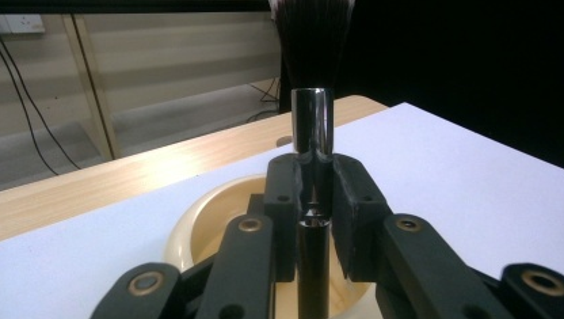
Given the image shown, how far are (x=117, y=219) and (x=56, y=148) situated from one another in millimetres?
1206

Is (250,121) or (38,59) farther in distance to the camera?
(250,121)

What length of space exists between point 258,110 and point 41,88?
115.0 cm

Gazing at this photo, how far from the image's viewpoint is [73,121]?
1.178 metres

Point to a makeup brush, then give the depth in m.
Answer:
[312,125], 0.075 m

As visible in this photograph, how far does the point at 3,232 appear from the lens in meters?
0.249

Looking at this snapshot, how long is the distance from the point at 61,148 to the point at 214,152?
3.864 ft

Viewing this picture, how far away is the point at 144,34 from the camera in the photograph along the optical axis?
121.5 centimetres

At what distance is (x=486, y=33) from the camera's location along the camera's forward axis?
2.988 feet

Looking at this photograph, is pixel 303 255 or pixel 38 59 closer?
pixel 303 255

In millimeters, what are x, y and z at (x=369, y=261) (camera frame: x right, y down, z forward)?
(23, 27, 77)

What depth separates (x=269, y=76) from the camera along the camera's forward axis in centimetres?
178.8

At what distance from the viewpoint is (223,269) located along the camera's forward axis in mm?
58

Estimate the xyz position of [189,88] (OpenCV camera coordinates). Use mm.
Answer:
(-462, -350, 1463)

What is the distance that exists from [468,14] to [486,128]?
0.375 m

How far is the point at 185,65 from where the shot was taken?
1.394 metres

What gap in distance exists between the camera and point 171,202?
26.5 cm

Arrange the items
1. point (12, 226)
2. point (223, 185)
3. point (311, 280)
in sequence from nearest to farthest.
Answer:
point (311, 280)
point (223, 185)
point (12, 226)
